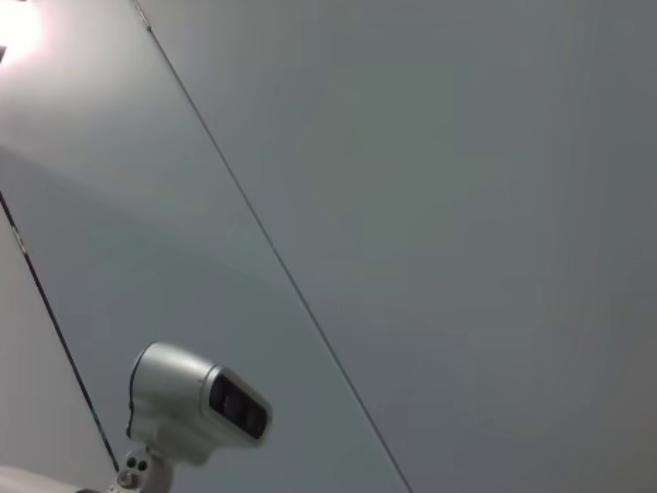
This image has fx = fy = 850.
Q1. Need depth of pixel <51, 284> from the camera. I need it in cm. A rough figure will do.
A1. 110 cm.

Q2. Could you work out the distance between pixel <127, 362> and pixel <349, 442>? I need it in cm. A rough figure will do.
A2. 36 cm.

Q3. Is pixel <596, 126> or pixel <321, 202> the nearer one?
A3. Pixel <596, 126>.

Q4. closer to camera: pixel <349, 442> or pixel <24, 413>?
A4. Pixel <349, 442>.

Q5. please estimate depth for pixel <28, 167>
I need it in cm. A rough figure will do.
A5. 112 cm.

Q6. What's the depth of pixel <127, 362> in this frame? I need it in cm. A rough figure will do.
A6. 98 cm.

